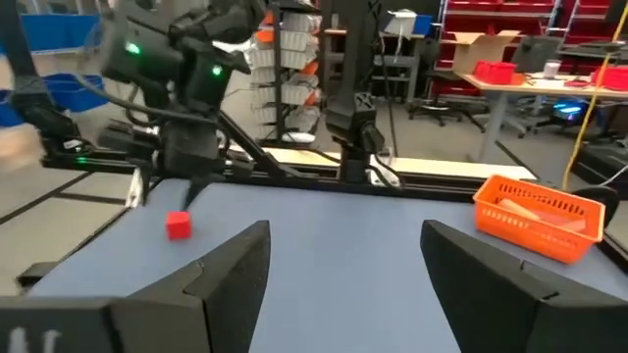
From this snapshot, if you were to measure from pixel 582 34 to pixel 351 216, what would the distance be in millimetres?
4297

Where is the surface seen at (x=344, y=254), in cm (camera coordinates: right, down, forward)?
(4.0, 10.3, 42.9)

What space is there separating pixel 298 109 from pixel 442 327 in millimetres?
2816

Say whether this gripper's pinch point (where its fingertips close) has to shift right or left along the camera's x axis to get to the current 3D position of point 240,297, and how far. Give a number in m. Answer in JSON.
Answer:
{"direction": "left", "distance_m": 0.028}

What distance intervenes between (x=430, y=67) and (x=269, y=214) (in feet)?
11.786

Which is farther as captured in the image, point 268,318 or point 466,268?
point 268,318

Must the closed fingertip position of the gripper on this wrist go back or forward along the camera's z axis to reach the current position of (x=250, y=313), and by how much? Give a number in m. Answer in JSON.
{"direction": "back", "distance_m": 0.026}

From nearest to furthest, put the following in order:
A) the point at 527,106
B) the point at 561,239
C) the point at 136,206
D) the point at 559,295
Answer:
the point at 559,295 < the point at 561,239 < the point at 136,206 < the point at 527,106

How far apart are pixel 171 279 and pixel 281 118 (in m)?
2.716

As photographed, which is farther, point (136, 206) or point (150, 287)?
point (136, 206)

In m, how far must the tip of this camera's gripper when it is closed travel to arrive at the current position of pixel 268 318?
0.268

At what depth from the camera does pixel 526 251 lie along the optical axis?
442 mm

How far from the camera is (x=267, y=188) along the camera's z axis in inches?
22.93

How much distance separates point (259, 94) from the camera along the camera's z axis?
2698 millimetres

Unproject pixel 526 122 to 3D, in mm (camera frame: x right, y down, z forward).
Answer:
(2233, -592, 3326)

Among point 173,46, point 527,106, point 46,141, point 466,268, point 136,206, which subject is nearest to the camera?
point 466,268

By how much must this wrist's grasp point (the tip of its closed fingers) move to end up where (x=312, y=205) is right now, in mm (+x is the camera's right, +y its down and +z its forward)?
(-15, 28, 426)

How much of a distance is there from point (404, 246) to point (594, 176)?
2840 mm

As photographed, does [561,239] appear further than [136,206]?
No

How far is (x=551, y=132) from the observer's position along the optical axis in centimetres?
345.8

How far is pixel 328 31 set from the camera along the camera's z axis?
3.426m

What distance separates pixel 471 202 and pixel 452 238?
1.724ft

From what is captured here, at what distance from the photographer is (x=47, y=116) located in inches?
22.62

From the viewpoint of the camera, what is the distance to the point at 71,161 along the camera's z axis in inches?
24.80

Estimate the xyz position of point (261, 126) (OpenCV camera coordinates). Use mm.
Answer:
(-474, -459, 2799)

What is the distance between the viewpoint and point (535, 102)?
3.441 meters

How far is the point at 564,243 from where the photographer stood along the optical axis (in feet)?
1.336
